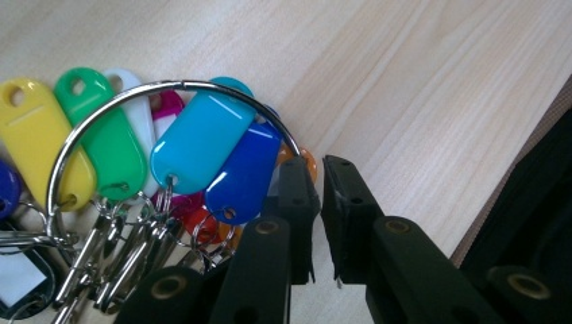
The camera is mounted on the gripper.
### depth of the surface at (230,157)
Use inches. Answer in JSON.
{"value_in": 4.1}

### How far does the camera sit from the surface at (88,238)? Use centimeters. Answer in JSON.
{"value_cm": 9.8}

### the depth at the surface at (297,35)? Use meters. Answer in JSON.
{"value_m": 0.123}

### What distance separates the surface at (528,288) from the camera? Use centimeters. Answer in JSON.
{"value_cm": 5.3}

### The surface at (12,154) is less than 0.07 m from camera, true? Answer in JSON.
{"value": false}

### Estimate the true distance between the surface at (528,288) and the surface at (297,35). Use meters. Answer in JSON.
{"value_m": 0.111}

